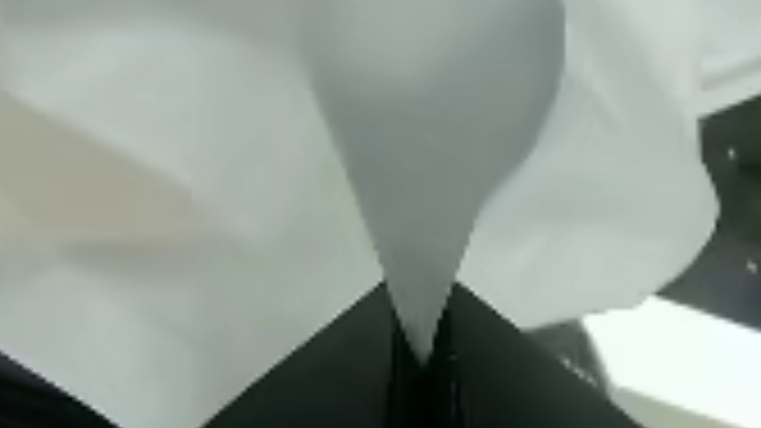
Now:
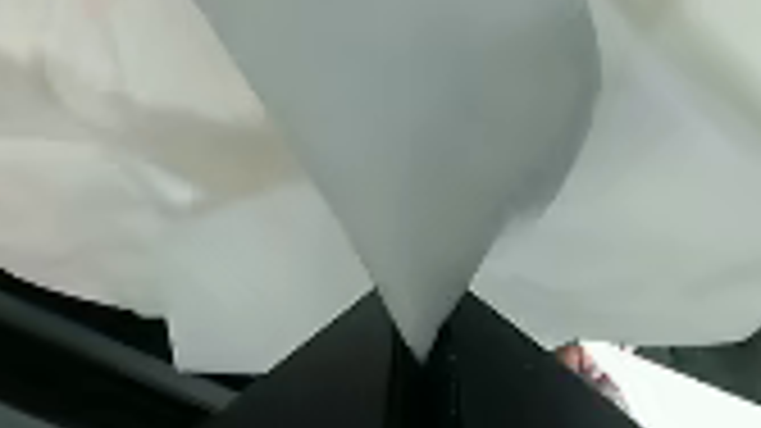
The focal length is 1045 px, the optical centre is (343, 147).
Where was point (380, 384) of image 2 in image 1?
on the gripper
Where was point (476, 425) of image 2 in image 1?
on the gripper
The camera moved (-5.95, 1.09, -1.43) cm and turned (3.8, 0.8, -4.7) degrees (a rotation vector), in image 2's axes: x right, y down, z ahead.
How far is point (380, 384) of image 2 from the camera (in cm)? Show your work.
In image 1: it moves with the camera, so can't triangulate
Depth by eye ≈ 12.5 cm
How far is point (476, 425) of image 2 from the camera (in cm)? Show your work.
In image 1: it moves with the camera, so can't triangulate
Depth by eye ≈ 12.1 cm
